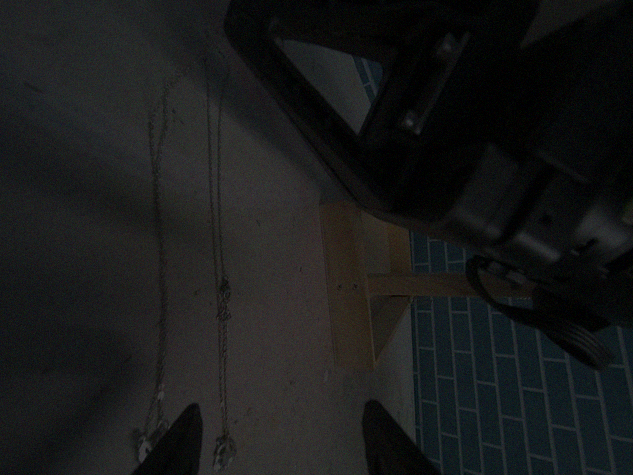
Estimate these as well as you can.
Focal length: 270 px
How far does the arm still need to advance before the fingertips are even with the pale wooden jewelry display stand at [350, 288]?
0.144m.
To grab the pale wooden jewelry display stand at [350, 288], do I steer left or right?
Right.
